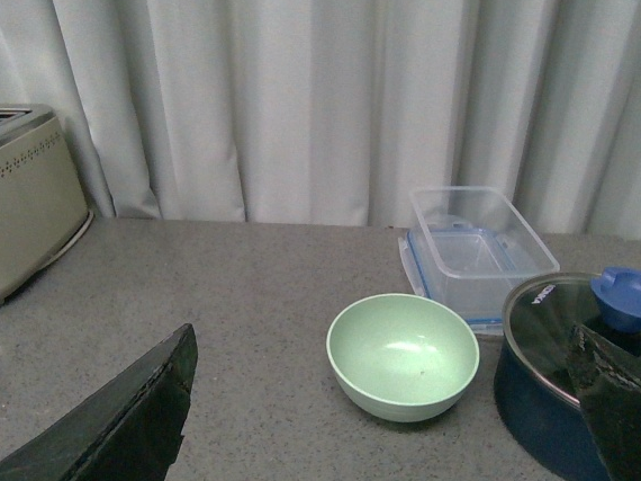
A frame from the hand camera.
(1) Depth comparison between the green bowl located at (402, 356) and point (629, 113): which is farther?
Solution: point (629, 113)
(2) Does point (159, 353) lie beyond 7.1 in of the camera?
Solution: nope
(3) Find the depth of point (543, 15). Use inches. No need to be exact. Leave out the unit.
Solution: 20
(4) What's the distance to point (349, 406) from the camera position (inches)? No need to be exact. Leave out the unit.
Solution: 16
